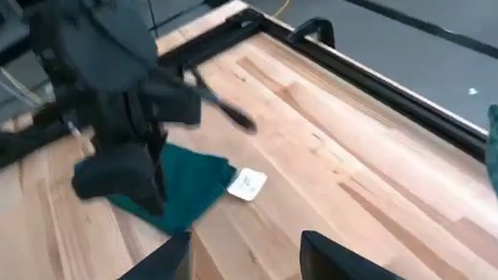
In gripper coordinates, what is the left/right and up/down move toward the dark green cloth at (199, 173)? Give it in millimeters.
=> Left: 36 millimeters, then down: 111 millimeters
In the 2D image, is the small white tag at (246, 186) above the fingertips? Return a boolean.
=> True
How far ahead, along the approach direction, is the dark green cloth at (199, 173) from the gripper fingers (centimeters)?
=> 38.5 centimeters
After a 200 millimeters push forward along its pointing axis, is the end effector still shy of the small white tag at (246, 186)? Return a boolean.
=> True
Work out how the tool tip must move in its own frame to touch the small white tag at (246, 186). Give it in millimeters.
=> Right: 27 millimeters, then down: 120 millimeters, then forward: 357 millimeters
